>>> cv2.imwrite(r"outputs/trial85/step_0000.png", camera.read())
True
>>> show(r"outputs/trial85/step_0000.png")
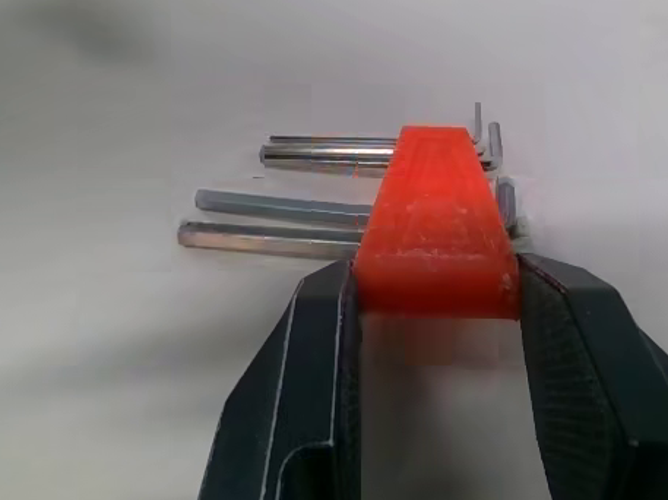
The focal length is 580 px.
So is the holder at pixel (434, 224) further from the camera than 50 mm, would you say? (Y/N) Y.
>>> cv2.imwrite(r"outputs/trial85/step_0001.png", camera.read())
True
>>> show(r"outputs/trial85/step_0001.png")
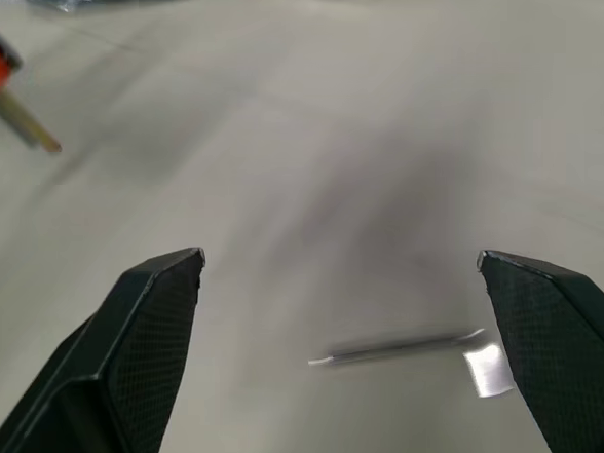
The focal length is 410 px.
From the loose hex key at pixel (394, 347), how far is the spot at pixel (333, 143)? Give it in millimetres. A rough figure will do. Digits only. 126
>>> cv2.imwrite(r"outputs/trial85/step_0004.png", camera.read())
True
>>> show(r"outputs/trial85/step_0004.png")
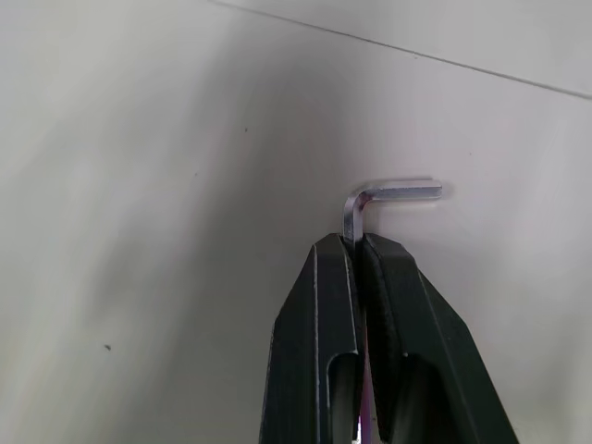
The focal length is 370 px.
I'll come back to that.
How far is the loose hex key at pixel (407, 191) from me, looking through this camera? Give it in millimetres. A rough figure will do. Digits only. 103
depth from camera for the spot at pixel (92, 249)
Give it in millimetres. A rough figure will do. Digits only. 109
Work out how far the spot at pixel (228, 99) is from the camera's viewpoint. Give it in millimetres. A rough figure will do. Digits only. 121
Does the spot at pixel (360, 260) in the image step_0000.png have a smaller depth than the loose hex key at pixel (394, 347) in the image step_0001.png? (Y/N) Y.
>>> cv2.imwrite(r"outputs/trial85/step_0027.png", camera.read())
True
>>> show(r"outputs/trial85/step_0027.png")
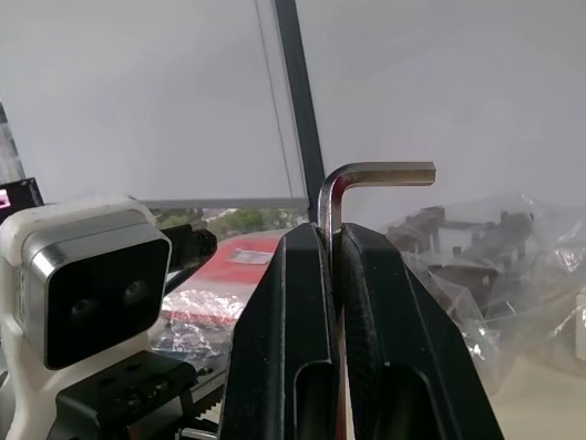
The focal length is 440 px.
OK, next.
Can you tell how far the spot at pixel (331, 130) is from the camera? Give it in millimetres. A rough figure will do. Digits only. 841
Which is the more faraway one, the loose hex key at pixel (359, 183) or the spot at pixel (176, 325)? spot at pixel (176, 325)
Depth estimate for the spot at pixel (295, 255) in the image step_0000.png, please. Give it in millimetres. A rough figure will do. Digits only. 120
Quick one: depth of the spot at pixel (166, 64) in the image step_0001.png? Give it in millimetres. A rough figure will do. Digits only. 315
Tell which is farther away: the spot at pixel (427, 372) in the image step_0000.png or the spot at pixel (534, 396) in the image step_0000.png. spot at pixel (427, 372) in the image step_0000.png
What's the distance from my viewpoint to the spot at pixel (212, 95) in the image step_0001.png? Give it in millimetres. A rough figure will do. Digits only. 283
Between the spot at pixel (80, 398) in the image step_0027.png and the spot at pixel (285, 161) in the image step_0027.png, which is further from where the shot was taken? spot at pixel (285, 161) in the image step_0027.png
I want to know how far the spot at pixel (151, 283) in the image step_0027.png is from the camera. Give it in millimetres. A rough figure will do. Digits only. 148
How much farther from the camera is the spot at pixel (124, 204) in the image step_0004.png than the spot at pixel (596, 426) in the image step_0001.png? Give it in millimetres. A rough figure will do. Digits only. 51
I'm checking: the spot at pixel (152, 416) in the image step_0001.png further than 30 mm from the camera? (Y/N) Y.
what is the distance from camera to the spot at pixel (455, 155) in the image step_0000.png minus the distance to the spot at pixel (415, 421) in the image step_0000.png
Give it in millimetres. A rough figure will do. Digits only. 21
